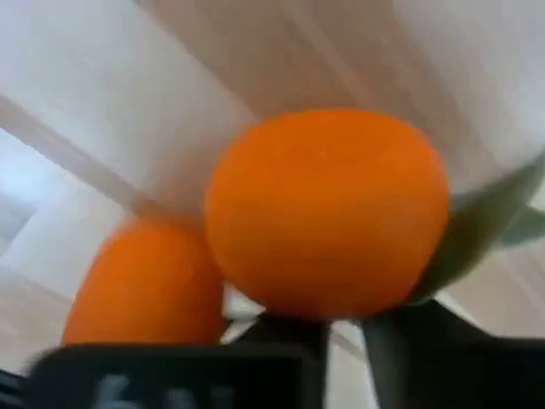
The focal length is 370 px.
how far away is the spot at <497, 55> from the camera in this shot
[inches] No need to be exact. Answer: ~3 in.
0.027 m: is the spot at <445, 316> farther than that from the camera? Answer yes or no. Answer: Yes.
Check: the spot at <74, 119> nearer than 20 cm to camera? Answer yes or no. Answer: Yes.
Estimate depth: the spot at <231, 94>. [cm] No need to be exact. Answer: ~9 cm.
